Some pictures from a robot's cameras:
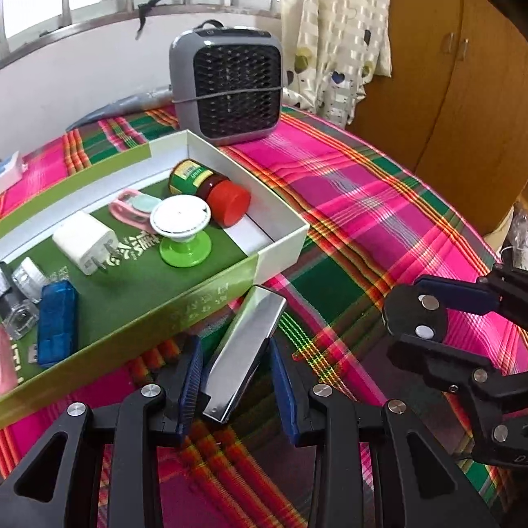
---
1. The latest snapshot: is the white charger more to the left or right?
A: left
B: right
A
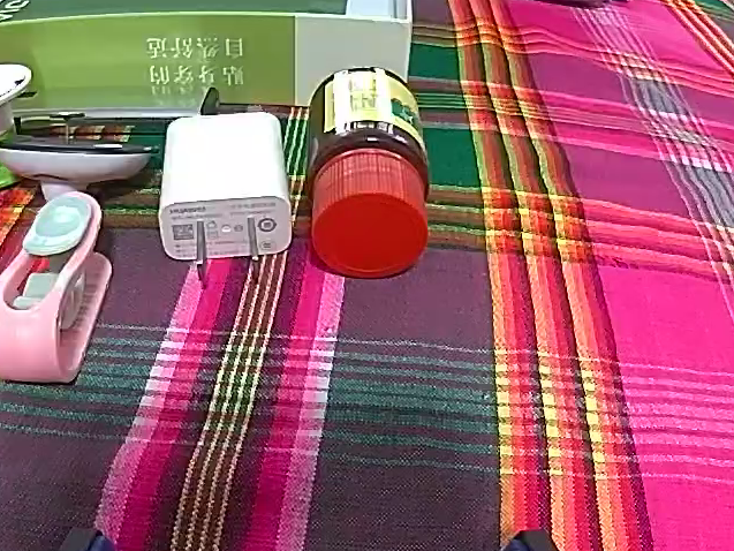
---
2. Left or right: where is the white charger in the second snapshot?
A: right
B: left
B
